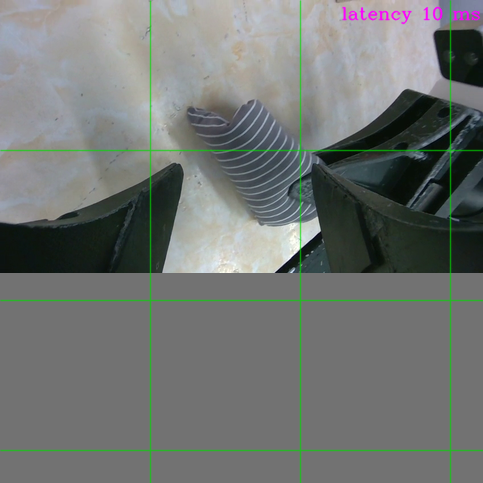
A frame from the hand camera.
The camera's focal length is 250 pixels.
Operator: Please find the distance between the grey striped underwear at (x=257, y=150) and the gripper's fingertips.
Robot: 1.7 cm.
